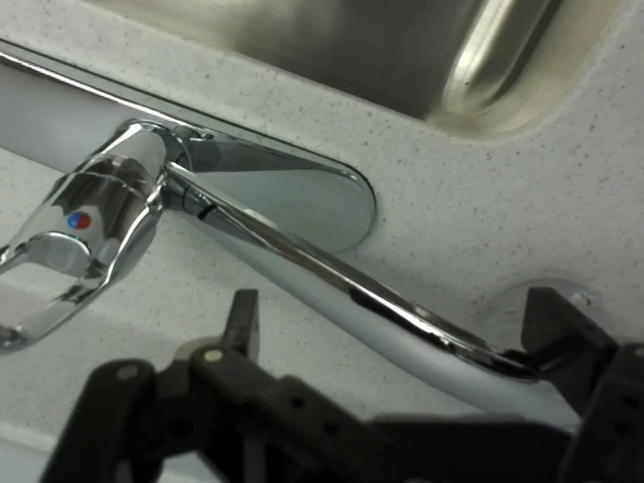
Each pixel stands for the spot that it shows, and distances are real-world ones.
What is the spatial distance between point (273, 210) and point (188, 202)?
2.47 inches

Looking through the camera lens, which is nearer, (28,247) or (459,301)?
(28,247)

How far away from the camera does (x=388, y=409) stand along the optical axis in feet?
1.226

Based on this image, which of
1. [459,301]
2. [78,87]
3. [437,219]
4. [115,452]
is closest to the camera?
[115,452]

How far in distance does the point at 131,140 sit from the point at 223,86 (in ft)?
0.182

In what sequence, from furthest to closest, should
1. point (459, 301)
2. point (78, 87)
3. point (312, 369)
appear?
point (312, 369), point (459, 301), point (78, 87)

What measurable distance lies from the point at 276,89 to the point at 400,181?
0.278 ft

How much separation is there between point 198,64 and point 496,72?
0.204 m

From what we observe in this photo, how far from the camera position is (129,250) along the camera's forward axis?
7.59 inches

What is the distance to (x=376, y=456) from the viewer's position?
7.6 cm

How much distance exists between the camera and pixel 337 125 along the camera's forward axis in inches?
10.39

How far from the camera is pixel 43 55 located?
0.253 meters

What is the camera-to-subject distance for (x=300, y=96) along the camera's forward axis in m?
0.257

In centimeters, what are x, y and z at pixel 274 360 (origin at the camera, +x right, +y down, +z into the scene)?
(-3.4, 8.6, 35.4)

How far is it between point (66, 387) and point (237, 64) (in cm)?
21.2

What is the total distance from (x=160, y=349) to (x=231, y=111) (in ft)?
0.569

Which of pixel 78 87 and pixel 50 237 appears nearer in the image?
pixel 50 237

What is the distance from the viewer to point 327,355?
13.79 inches

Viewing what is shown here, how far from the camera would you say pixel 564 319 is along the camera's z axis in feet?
0.455

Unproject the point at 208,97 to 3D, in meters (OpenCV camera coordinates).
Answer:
(-0.061, -0.077, 0.260)

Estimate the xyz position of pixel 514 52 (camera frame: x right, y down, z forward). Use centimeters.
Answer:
(12.5, -12.3, 32.9)

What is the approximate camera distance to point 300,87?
0.837ft

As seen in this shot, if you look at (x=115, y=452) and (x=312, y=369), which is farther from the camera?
(x=312, y=369)
